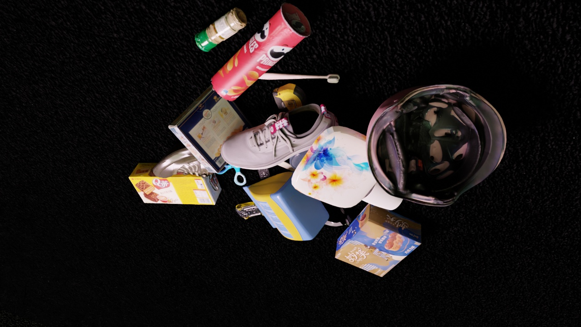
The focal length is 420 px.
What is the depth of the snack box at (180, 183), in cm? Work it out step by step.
Edges: (131, 182), (219, 185)
Actual size across the line of sight ≈ 24.8 cm
Size in pixels = √((219 - 131)² + (185 - 182)²) = 88 px
Distance from the camera = focal length · actual size / size in pixels = 420 · 24.8 / 88 = 118.4 cm
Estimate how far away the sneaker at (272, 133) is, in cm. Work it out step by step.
Edges: (228, 163), (329, 111)
Actual size across the line of sight ≈ 23.9 cm
Size in pixels = √((329 - 228)² + (163 - 111)²) = 114 px
Distance from the camera = focal length · actual size / size in pixels = 420 · 23.9 / 114 = 88.1 cm
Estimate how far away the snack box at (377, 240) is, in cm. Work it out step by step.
Edges: (348, 225), (412, 251)
Actual size across the line of sight ≈ 18.8 cm
Size in pixels = √((412 - 348)² + (251 - 225)²) = 69 px
Distance from the camera = focal length · actual size / size in pixels = 420 · 18.8 / 69 = 114.4 cm
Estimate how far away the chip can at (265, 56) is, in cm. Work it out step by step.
Edges: (302, 13), (221, 97)
Actual size across the line of sight ≈ 23.1 cm
Size in pixels = √((302 - 221)² + (97 - 13)²) = 117 px
Distance from the camera = focal length · actual size / size in pixels = 420 · 23.1 / 117 = 82.9 cm
